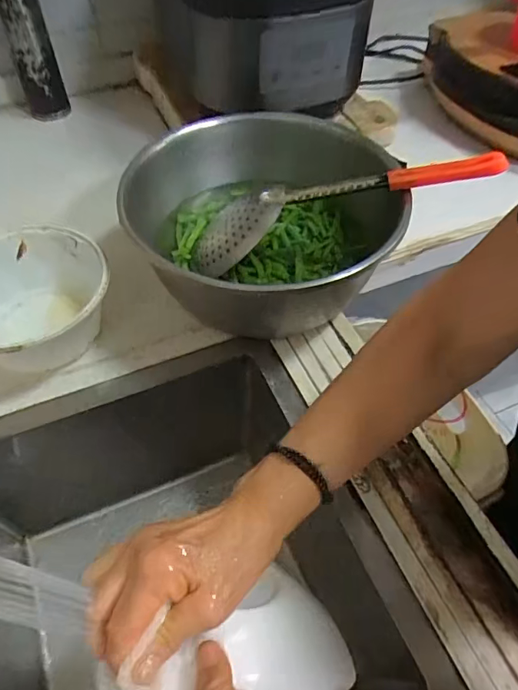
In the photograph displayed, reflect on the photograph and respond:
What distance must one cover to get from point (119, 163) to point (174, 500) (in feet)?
1.751

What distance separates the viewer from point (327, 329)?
50.9 cm

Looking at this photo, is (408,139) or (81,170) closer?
(408,139)

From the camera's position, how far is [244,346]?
51.3cm

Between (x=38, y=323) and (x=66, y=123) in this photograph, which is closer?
(x=38, y=323)

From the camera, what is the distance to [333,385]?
0.341m

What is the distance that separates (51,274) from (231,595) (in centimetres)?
41.1

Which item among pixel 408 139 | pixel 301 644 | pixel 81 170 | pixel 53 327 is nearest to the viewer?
pixel 301 644

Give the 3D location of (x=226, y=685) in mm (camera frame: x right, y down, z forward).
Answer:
(-18, 186, 253)

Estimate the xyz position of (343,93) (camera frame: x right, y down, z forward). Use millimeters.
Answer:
(130, -385, 723)

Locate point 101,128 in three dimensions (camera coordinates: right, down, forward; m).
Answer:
(-0.252, -0.344, 0.753)

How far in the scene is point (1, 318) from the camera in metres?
0.536

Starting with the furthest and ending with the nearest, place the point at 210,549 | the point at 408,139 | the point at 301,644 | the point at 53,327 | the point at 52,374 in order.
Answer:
the point at 408,139, the point at 53,327, the point at 52,374, the point at 301,644, the point at 210,549

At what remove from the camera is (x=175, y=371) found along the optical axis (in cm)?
49.1

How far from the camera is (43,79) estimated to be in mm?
736

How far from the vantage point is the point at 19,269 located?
1.730 feet

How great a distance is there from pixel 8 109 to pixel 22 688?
2.641 feet

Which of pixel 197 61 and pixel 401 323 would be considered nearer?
pixel 401 323

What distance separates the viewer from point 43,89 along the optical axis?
2.453ft

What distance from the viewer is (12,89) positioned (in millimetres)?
804

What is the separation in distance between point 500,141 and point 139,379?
2.229 feet

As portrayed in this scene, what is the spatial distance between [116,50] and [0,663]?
0.911m

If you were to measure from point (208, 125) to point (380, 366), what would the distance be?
0.386 m
